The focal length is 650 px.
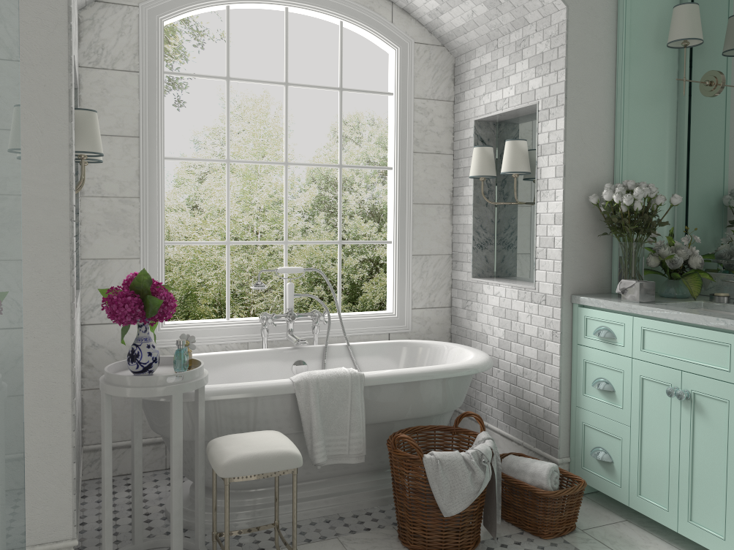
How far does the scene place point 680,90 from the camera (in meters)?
3.77

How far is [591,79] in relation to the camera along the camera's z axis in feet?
11.9

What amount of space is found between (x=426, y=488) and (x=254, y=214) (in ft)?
22.4

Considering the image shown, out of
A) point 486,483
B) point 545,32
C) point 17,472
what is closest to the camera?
point 17,472

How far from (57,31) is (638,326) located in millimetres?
2948

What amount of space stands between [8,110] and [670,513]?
3.16 metres

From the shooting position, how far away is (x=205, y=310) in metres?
9.12

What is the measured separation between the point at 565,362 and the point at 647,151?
51.9 inches

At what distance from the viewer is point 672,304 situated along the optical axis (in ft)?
11.0

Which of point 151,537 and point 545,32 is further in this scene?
point 545,32

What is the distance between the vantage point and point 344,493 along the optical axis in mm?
3528

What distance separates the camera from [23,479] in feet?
5.08

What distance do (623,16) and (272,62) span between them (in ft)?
21.2

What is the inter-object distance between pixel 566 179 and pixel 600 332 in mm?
865

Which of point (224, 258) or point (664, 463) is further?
point (224, 258)

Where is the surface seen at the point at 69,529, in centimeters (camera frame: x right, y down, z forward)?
(-124, 106, 274)

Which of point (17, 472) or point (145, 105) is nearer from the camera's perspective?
point (17, 472)

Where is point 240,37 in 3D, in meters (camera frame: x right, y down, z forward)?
(-1.78, -3.35, 9.01)

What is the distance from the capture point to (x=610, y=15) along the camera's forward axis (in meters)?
3.64

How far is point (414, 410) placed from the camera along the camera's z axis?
11.7ft

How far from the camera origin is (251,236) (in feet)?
30.5

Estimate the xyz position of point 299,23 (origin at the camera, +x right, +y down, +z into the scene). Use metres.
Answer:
(-0.99, -3.67, 9.32)

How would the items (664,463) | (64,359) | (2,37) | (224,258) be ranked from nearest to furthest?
(2,37) < (64,359) < (664,463) < (224,258)
